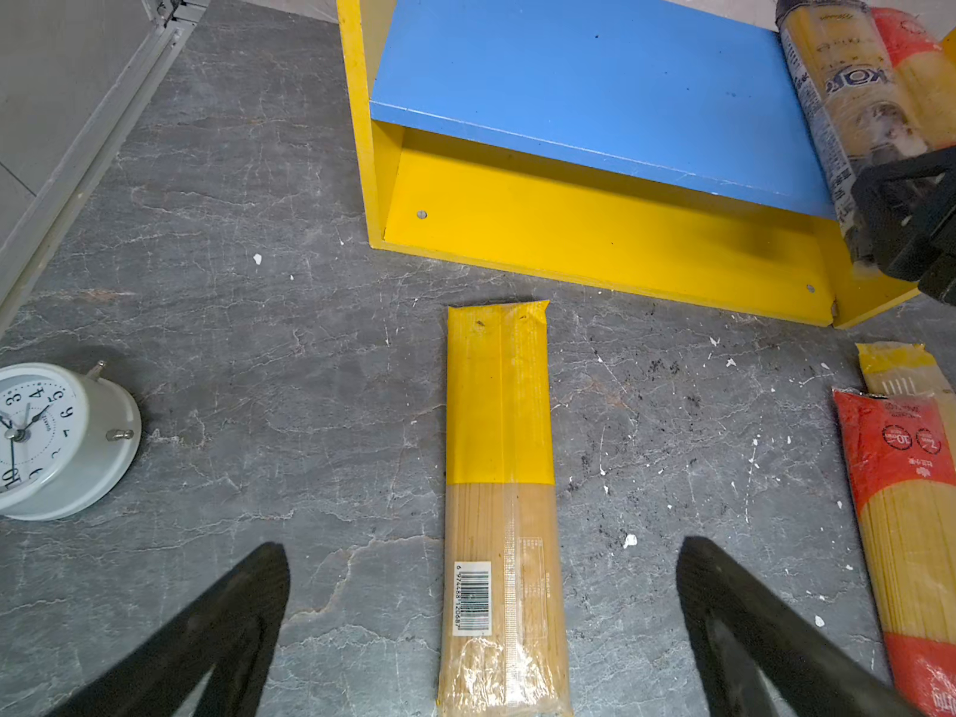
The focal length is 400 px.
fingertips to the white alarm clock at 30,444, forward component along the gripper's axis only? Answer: 5.0 inches
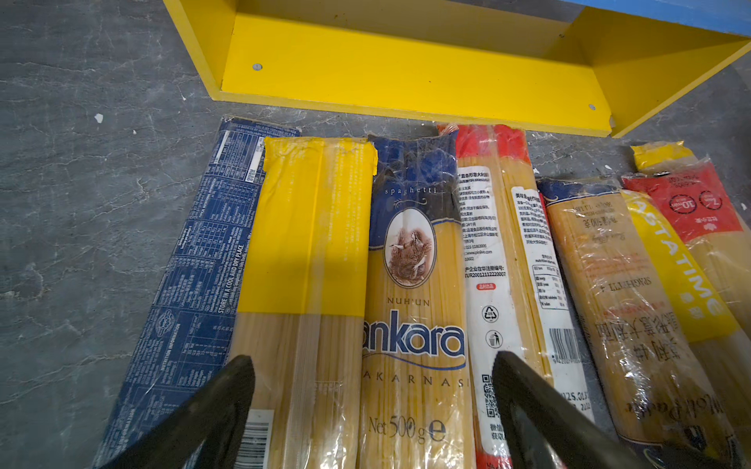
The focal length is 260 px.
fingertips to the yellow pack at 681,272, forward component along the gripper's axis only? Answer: 5.7 inches
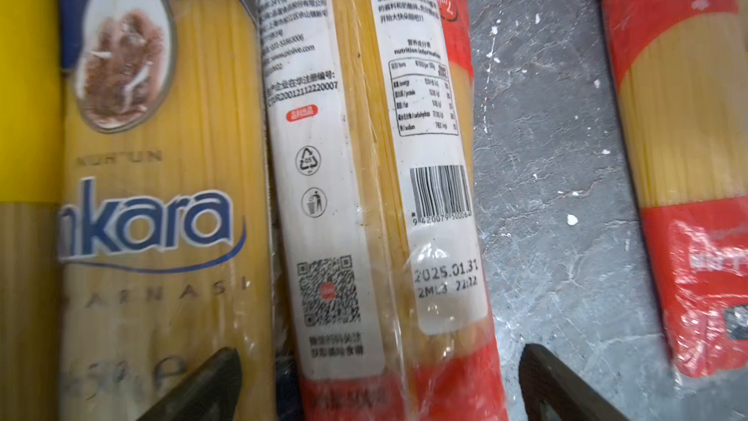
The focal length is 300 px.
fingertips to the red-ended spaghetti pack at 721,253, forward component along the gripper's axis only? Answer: 3.4 inches
